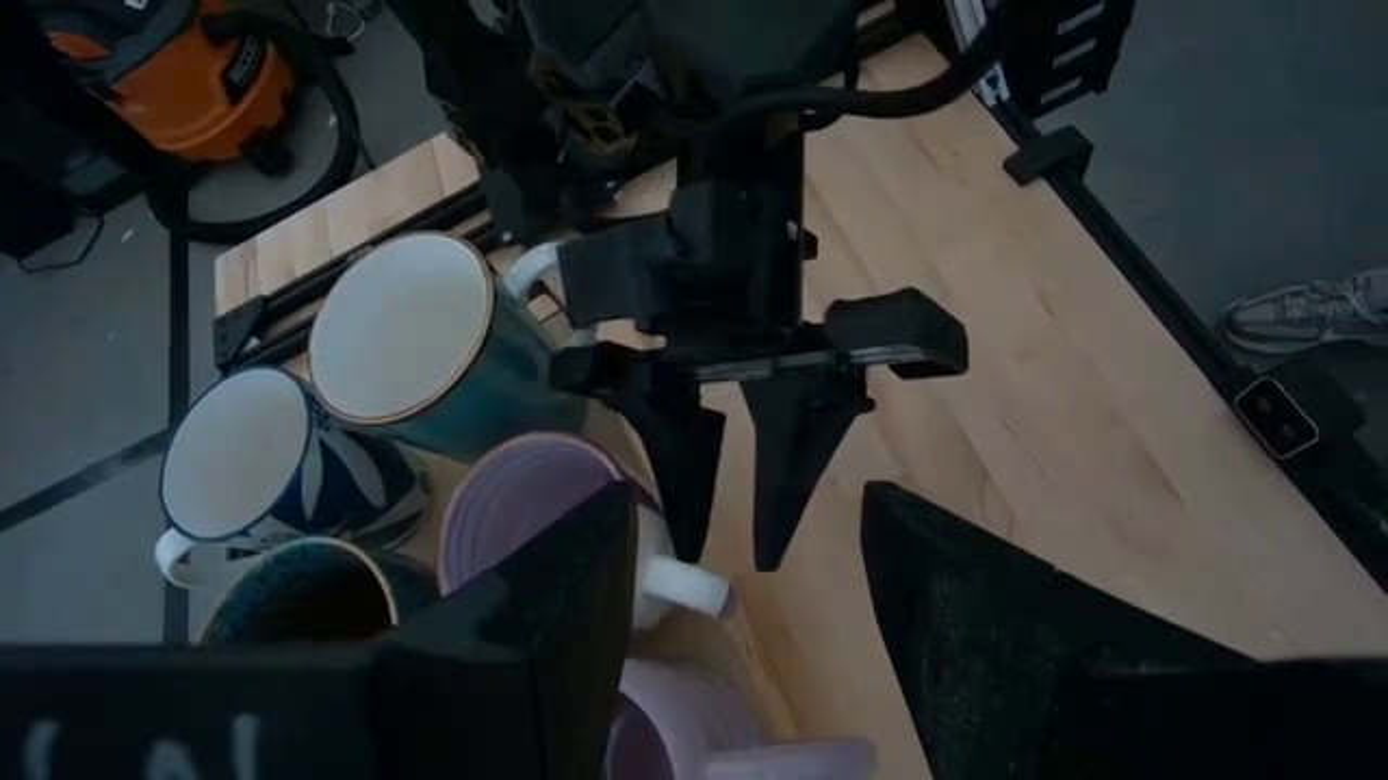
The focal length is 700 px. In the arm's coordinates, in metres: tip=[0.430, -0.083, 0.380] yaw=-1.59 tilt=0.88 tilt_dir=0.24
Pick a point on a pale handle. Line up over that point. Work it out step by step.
Pale handle: at (682, 583)
Going straight down, the gripper lands at: (908, 704)
Error right in the image ≈ -0.070 m
Error up in the image ≈ 0.031 m
Image right, in the arm's axes = (cos(yaw), sin(yaw)) = (cos(-1.59), sin(-1.59)) = (-0.019, -1.000)
Image up, in the arm's axes = (-sin(yaw), cos(yaw)) = (1.000, -0.019)
Move = error right · image right + error up · image up = -0.070 · (-0.019, -1.000) + 0.031 · (1.000, -0.019) = (0.032, 0.069) m
Goal = tip + move = (0.430, -0.083) + (0.032, 0.069) = (0.462, -0.014) m
Length of the move = √(0.032² + 0.069²) = 0.076 m
Already lined up (within 0.02 m)? 0.076 ≥ 0.02, so no
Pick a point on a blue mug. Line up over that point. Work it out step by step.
Blue mug: at (430, 347)
Going straight down, the gripper lands at: (908, 704)
Error right in the image ≈ -0.163 m
Error up in the image ≈ 0.125 m
Image right, in the arm's axes = (cos(yaw), sin(yaw)) = (cos(-1.59), sin(-1.59)) = (-0.019, -1.000)
Image up, in the arm's axes = (-sin(yaw), cos(yaw)) = (1.000, -0.019)
Move = error right · image right + error up · image up = -0.163 · (-0.019, -1.000) + 0.125 · (1.000, -0.019) = (0.128, 0.161) m
Goal = tip + move = (0.430, -0.083) + (0.128, 0.161) = (0.558, 0.078) m
Length of the move = √(0.128² + 0.161²) = 0.206 m
Already lined up (within 0.02 m)? 0.206 ≥ 0.02, so no
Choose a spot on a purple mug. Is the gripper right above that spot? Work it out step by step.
Purple mug: at (686, 735)
Going straight down, the gripper lands at: (908, 704)
Error right in the image ≈ -0.060 m
Error up in the image ≈ -0.024 m
Image right, in the arm's axes = (cos(yaw), sin(yaw)) = (cos(-1.59), sin(-1.59)) = (-0.019, -1.000)
Image up, in the arm's axes = (-sin(yaw), cos(yaw)) = (1.000, -0.019)
Move = error right · image right + error up · image up = -0.060 · (-0.019, -1.000) + (-0.024) · (1.000, -0.019) = (-0.023, 0.060) m
Goal = tip + move = (0.430, -0.083) + (-0.023, 0.060) = (0.407, -0.023) m
Length of the move = √((-0.023)² + 0.060²) = 0.064 m
Lined up (within 0.02 m)? 0.064 ≥ 0.02, so no
